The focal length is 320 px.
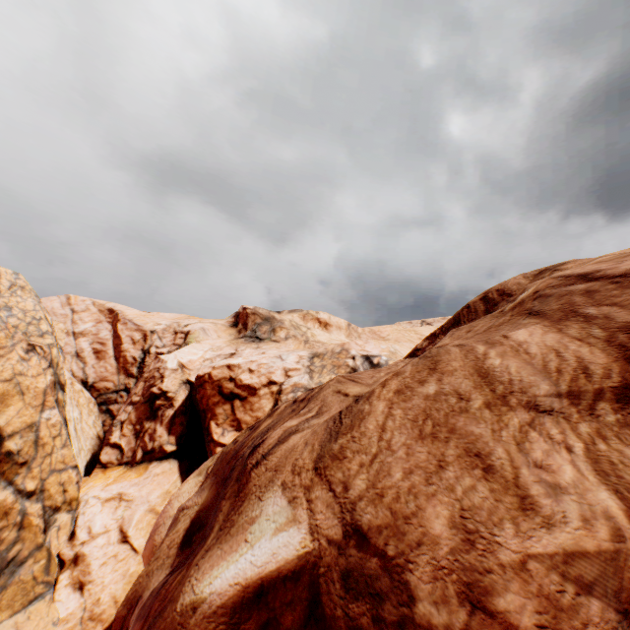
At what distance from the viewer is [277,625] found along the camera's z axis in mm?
3543

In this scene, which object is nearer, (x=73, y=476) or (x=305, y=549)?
(x=305, y=549)

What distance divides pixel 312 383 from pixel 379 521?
2179cm

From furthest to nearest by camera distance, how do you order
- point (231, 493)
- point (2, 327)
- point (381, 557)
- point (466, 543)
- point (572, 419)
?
point (2, 327)
point (231, 493)
point (572, 419)
point (381, 557)
point (466, 543)

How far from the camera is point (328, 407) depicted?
6.86 meters

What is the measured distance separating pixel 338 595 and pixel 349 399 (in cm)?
374

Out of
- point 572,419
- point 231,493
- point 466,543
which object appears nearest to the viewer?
point 466,543

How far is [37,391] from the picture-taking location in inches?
771

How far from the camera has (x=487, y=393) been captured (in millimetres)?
4445

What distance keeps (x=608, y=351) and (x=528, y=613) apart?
11.7 ft

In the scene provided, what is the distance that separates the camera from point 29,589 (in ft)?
57.5

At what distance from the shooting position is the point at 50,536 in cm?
1877

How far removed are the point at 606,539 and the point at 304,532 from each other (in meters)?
2.90

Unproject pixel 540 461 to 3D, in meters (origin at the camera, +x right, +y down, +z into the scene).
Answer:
(2.58, 1.67, 3.60)

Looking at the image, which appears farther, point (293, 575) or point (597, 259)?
point (597, 259)

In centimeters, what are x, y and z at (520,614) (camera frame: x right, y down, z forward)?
(170, 248, 260)

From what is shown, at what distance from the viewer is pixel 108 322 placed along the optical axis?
124 ft

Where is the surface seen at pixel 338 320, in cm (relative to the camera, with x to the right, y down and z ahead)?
(315, 74, 4294)

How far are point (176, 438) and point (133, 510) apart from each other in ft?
16.9

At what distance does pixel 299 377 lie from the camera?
987 inches

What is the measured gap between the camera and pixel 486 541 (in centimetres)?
299

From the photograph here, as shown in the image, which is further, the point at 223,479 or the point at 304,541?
the point at 223,479

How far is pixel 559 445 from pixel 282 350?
94.9 ft
